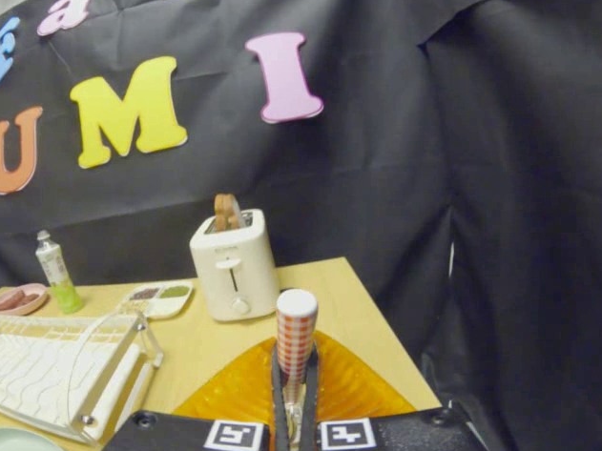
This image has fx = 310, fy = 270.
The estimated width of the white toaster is 0.125 meters.
